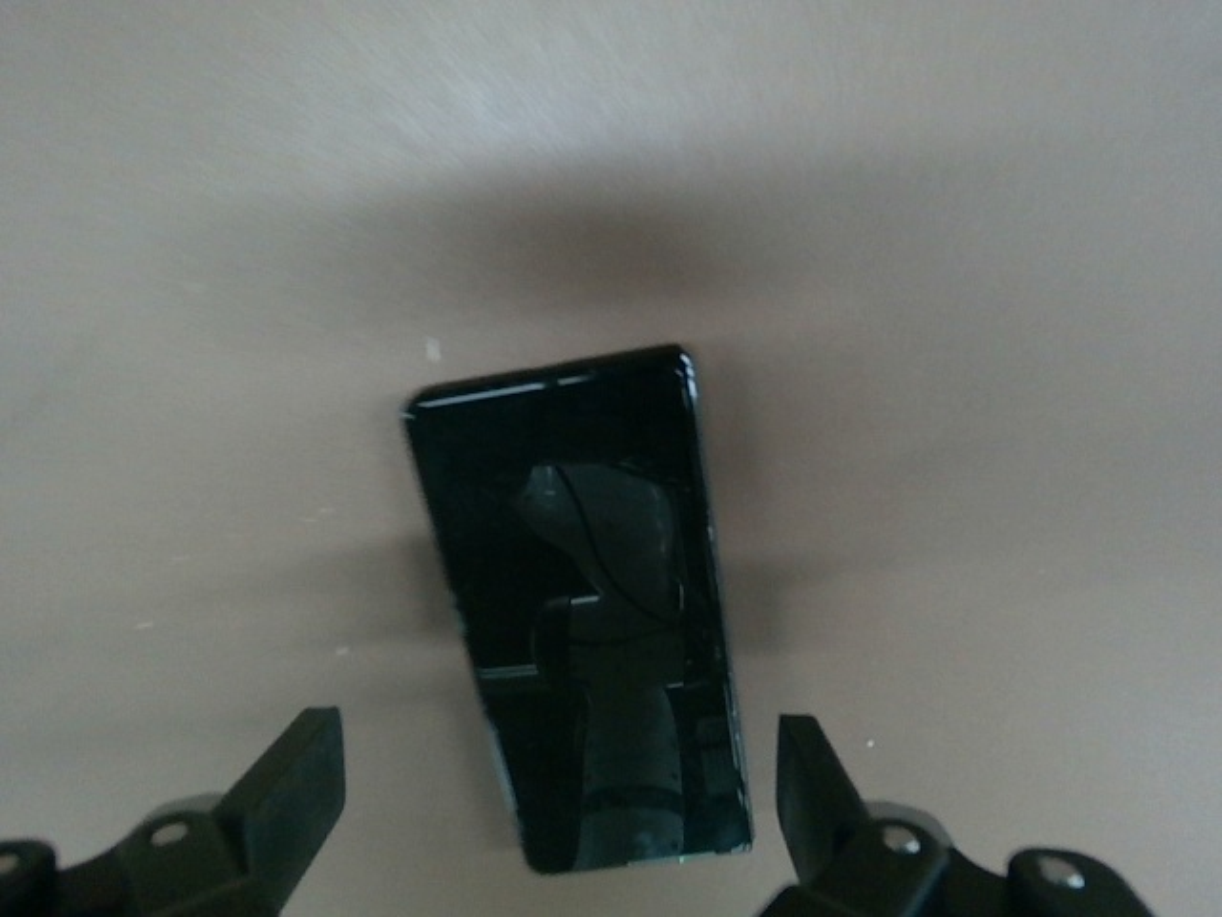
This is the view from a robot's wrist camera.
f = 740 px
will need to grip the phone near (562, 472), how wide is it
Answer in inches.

around 2.8 inches

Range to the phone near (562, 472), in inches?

around 7.4 inches

